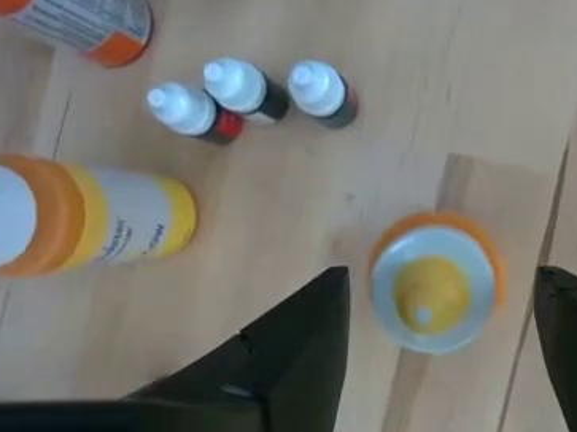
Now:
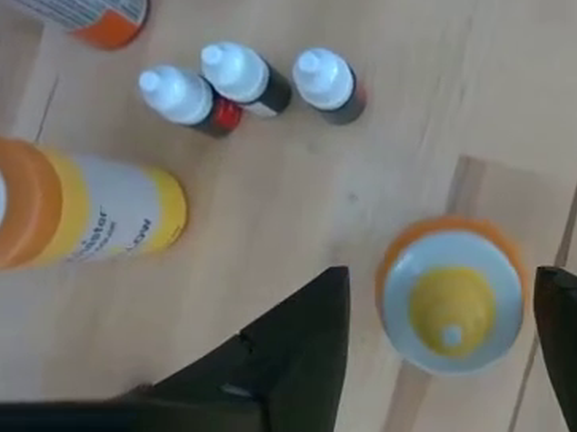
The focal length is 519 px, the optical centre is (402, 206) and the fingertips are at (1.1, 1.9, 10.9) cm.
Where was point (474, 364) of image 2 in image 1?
[453, 341]
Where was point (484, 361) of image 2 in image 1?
[461, 338]
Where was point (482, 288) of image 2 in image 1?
[456, 273]
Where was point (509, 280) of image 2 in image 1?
[481, 265]
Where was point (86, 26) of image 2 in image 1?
[95, 47]
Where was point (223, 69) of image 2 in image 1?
[224, 84]
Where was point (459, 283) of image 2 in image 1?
[434, 270]
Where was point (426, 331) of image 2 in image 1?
[405, 312]
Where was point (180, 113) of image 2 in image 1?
[186, 125]
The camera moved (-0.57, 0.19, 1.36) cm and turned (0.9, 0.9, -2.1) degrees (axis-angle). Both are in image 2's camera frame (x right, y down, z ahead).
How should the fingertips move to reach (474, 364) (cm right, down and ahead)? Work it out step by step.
Match in image 1: (453, 341)
Lens distortion: small
Corrected for the turn = (453, 341) rotated by (-0.9, -0.9, 2.1) degrees = (440, 351)
Parallax in x = 440 - 474 = -34 px
Pixels from centre = 440 - 402 = 38 px
Depth = (focal length · move right - pixels from centre · move ahead) / parallax = (519 · (-0.57) - 38 · 1.36) / (-34) = (-295.83 - 51.68) / (-34) = -347.51 / (-34) = 10.2 cm
Right of the camera = (x - centre x) · depth / focal length = (474 - 402) · 10.2 / 519 = 1.4 cm
Down from the camera = (y - centre y) · depth / focal length = (364 - 206) · 10.2 / 519 = 3.1 cm
From the fingertips = (right, down, depth) - fingertips = (1.4, 3.1, 10.2) - (1.1, 1.9, 10.9) = (0.3, 1.2, -0.7) cm
Would the fingertips close on that exact spot? yes
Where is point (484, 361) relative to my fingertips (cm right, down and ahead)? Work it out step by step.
Match in image 1: (461, 338)
Lens distortion: small
Corrected for the turn = (461, 338) rotated by (-0.9, -0.9, 2.1) degrees = (448, 348)
Parallax in x = 448 - 484 = -36 px
Pixels from centre = 448 - 402 = 46 px
Depth = (focal length · move right - pixels from centre · move ahead) / parallax = (519 · (-0.57) - 46 · 1.36) / (-36) = (-295.83 - 62.56) / (-36) = -358.39 / (-36) = 10.0 cm
Right of the camera = (x - centre x) · depth / focal length = (484 - 402) · 10.0 / 519 = 1.6 cm
Down from the camera = (y - centre y) · depth / focal length = (361 - 206) · 10.0 / 519 = 3.0 cm
From the fingertips = (right, down, depth) - fingertips = (1.6, 3.0, 10.0) - (1.1, 1.9, 10.9) = (0.5, 1.1, -0.9) cm
Would the fingertips close on that exact spot? yes
